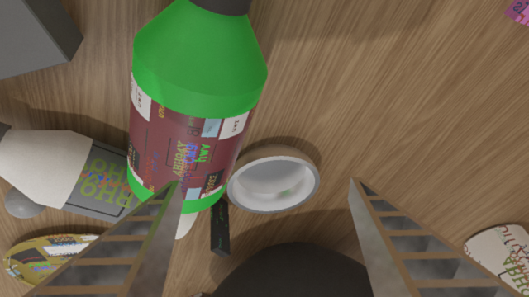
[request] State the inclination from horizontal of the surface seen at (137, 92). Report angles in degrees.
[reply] 59 degrees
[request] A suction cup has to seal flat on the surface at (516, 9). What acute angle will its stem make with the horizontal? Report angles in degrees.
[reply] 0 degrees
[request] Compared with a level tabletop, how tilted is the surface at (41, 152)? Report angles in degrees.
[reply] 69 degrees
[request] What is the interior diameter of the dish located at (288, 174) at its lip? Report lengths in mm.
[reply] 68 mm
